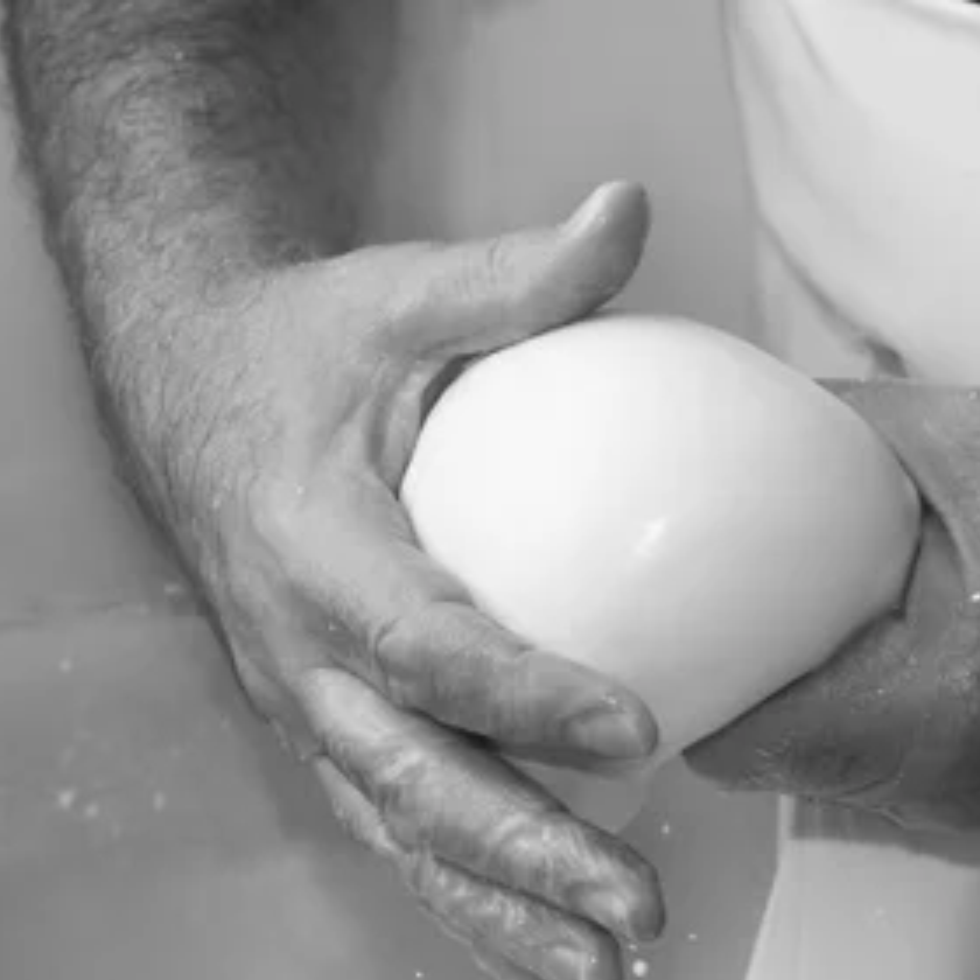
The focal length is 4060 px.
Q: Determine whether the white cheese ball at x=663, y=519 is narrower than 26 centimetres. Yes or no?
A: Yes
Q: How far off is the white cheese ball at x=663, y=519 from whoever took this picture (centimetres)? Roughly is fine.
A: Approximately 96 centimetres
